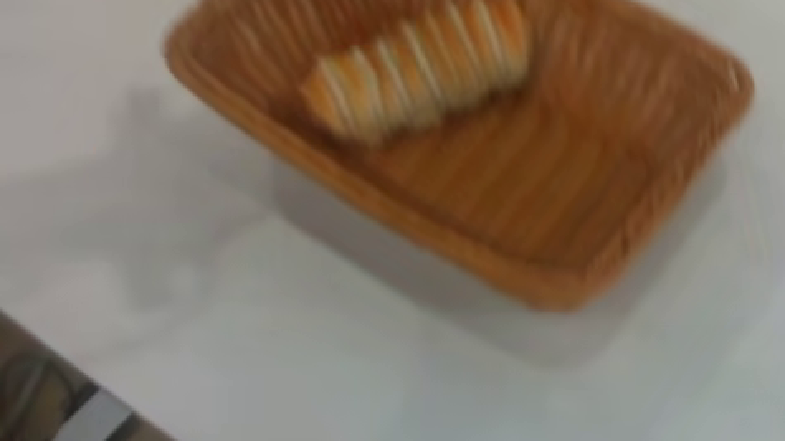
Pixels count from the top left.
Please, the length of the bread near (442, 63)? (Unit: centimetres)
14.2
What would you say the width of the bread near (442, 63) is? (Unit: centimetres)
5.9
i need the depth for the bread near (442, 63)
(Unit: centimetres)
59.6
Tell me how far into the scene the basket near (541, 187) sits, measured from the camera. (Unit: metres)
0.621
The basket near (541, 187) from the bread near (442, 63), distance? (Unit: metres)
0.094
